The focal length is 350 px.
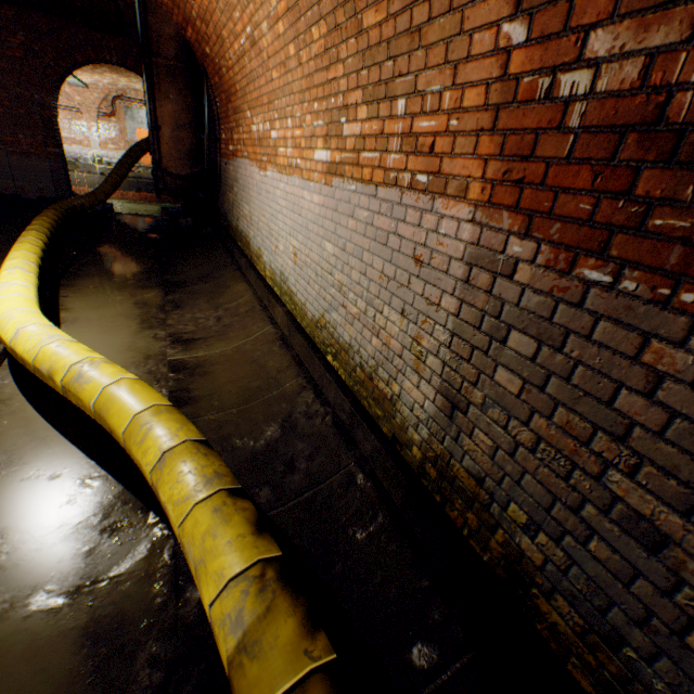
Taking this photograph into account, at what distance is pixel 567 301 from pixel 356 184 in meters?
1.85

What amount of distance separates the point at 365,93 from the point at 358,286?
129cm

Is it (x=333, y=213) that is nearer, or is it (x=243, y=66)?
(x=333, y=213)

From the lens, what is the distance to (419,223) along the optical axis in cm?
201

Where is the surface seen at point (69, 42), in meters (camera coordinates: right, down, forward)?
(-7.15, -7.85, 8.95)

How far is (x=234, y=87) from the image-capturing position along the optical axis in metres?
5.55

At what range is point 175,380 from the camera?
3836 millimetres

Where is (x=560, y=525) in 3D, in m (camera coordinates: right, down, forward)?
(0.87, 0.73, 1.41)

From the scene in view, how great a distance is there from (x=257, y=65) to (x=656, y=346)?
5.05 m

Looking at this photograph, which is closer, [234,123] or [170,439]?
[170,439]

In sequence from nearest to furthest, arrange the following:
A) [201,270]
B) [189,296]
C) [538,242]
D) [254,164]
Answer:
[538,242] → [254,164] → [189,296] → [201,270]

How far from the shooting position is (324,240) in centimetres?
327

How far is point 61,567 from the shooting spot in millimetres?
2166

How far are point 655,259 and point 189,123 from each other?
873cm

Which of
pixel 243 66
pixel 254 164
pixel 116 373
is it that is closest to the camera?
pixel 116 373

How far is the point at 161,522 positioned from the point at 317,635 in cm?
162

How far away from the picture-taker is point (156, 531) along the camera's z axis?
2443mm

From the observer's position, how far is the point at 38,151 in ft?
31.6

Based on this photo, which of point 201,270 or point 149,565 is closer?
point 149,565

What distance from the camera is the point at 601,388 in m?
1.22

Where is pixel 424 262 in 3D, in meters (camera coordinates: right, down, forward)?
(0.45, -0.49, 2.01)

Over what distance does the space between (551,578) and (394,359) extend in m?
1.40

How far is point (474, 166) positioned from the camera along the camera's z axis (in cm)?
160
